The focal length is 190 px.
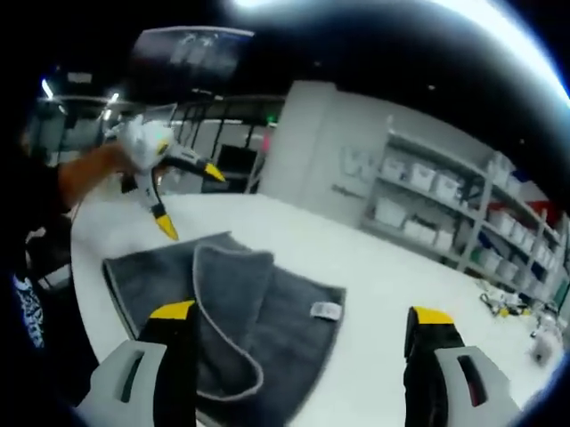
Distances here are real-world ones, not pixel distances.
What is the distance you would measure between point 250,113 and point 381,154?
313.5 centimetres

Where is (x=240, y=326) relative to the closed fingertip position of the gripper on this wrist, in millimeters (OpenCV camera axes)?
(-83, 77, 77)

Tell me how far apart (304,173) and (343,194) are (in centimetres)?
67.2

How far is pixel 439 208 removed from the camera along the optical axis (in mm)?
2175

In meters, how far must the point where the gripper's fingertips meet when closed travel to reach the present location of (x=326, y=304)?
0.199

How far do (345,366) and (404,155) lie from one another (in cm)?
278.5

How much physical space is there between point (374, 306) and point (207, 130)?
516.7 centimetres

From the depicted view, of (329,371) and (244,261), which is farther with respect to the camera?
(244,261)

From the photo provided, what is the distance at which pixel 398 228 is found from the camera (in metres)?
2.173

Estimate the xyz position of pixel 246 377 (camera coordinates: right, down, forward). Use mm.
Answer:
(-48, 146, 128)

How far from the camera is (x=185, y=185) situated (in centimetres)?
214.7

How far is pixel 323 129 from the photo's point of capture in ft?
8.726

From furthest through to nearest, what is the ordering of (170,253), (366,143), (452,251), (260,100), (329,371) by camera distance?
(260,100) > (366,143) > (452,251) > (170,253) > (329,371)

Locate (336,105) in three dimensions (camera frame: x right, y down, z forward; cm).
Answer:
(61.6, -184.1, 253.8)

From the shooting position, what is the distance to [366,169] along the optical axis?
100.53 inches

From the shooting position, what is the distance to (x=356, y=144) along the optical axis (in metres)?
2.551

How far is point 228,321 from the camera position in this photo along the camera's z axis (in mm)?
209

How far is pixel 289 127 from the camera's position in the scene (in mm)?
2719

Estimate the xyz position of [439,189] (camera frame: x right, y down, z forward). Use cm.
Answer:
(158.3, -35.7, 165.3)

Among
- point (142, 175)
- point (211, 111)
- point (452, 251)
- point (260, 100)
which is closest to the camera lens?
point (142, 175)

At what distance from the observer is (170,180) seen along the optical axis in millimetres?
2201

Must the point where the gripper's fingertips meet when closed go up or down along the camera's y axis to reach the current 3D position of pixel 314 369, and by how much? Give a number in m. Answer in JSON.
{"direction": "down", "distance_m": 0.126}

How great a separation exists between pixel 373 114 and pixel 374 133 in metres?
0.338

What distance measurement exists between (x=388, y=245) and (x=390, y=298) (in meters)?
0.624

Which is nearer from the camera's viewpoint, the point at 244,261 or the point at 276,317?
the point at 276,317

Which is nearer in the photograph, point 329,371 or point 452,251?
point 329,371

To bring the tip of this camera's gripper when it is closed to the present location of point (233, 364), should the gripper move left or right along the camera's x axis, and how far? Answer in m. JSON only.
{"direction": "left", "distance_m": 0.073}
